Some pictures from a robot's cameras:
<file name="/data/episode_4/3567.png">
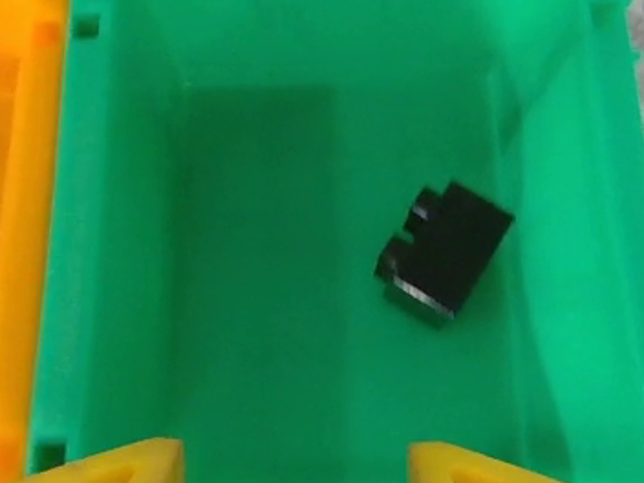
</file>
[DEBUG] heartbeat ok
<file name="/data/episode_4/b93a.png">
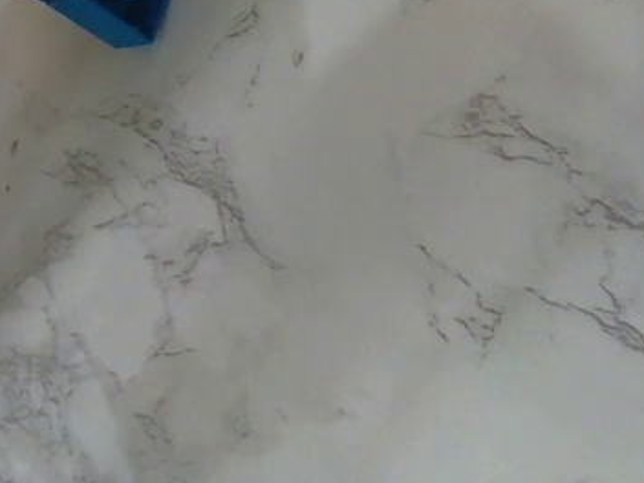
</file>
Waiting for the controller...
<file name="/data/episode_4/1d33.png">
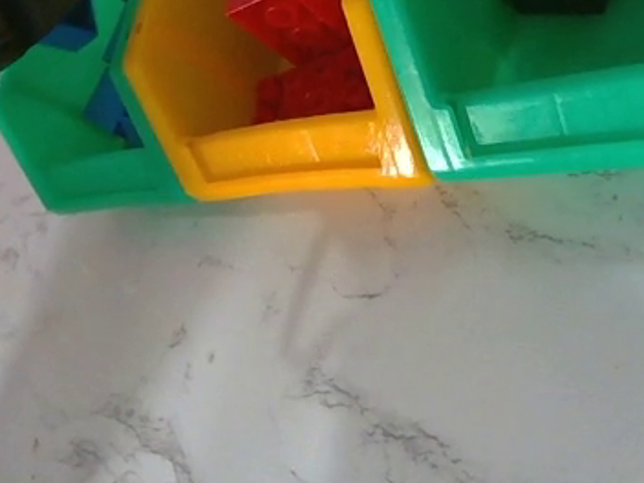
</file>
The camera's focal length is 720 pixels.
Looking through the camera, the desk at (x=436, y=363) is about twenty-five centimetres away.
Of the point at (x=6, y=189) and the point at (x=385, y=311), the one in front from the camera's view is the point at (x=385, y=311).
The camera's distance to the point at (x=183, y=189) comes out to thirty-one centimetres.
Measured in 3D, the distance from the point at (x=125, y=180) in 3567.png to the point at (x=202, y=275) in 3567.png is six centimetres.
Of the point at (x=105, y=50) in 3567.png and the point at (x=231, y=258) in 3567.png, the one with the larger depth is the point at (x=231, y=258) in 3567.png.
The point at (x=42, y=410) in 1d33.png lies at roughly thirty-nine centimetres from the camera.
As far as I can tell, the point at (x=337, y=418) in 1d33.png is twenty-seven centimetres from the camera.
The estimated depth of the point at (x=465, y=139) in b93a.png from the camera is seventeen centimetres.
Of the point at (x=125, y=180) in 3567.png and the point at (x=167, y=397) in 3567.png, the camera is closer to the point at (x=125, y=180) in 3567.png.
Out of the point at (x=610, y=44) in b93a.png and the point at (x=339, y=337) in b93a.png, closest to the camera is the point at (x=610, y=44) in b93a.png.
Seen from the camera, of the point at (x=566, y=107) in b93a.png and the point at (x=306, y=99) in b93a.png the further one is the point at (x=306, y=99) in b93a.png.
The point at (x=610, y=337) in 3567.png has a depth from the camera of fifteen centimetres.
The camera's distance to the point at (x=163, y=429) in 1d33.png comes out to thirty-three centimetres.
